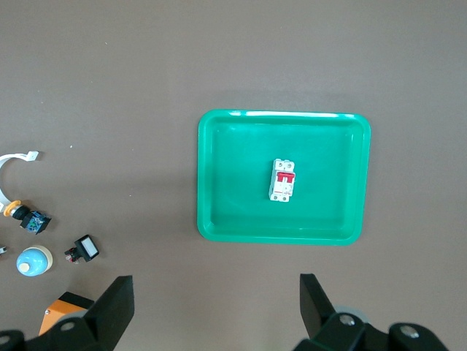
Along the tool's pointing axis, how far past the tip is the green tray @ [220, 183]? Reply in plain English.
The forward distance from the fingertips along the tool axis to the green tray @ [220, 183] is 42.8cm.
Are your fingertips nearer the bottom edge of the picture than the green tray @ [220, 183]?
Yes.
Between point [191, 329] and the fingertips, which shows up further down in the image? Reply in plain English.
Point [191, 329] is further down in the image.
